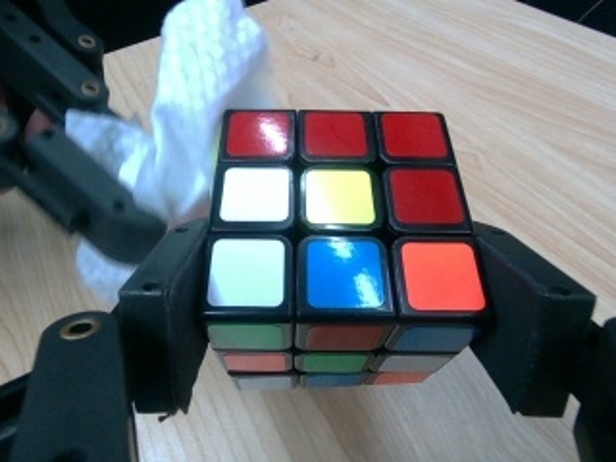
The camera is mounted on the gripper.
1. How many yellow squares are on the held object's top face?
There is one yellow square on the top face.
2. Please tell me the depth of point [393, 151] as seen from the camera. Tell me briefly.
Somewhere near 8.8 cm.
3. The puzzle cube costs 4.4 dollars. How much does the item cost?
It costs 4.4 dollars.
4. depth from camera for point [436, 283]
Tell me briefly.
Roughly 7.3 cm.
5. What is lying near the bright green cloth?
The cloth is white, not green.
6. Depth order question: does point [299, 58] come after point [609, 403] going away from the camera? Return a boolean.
True
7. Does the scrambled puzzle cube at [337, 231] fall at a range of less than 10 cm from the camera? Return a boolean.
True
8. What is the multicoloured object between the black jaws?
It is a scrambled puzzle cube.
